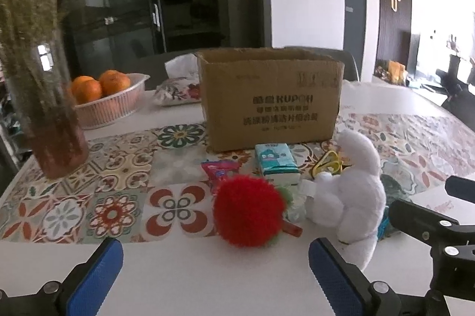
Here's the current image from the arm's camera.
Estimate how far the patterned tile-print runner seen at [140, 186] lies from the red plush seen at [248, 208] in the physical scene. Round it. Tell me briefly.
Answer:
Looks like 19 cm.
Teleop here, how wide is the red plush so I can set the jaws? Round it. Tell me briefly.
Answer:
Close to 7 cm.
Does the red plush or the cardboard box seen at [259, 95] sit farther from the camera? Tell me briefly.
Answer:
It's the cardboard box.
